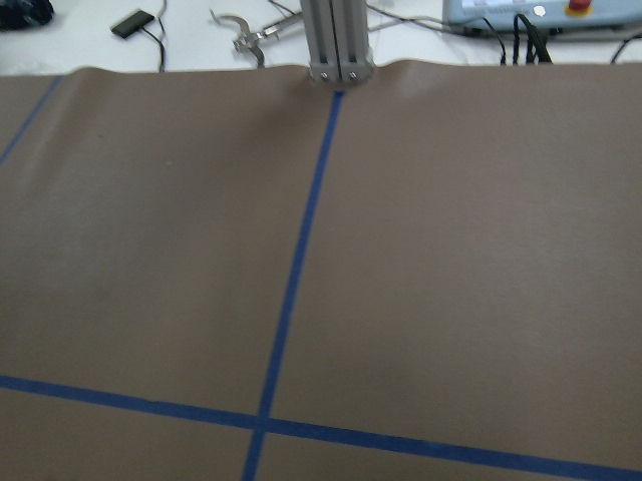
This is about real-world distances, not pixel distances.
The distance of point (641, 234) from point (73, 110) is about 0.562 m.
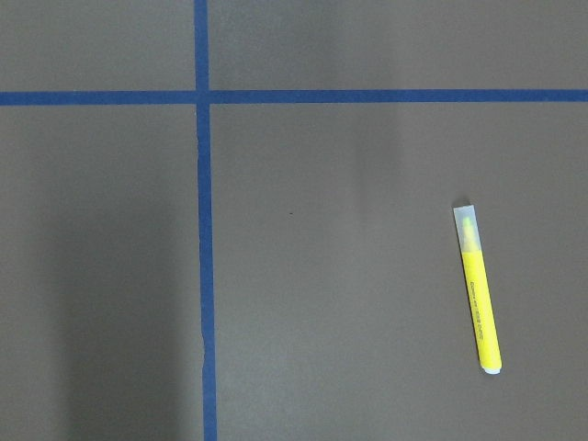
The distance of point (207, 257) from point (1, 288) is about 0.152 m.
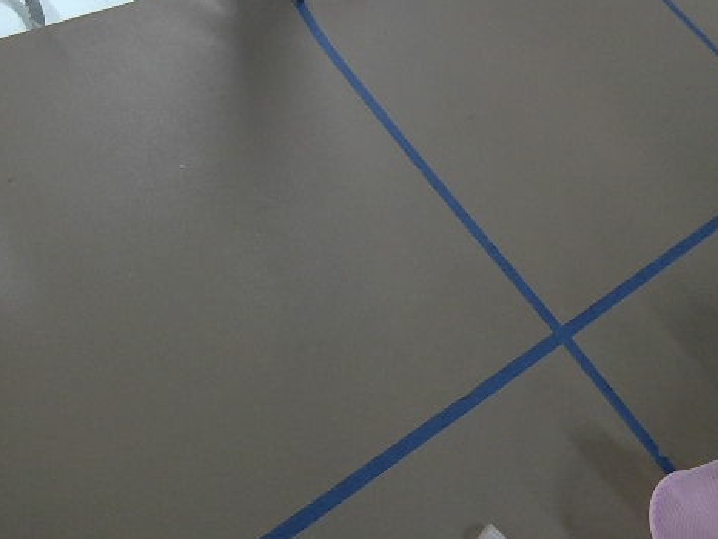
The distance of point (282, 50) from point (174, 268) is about 0.222 m.
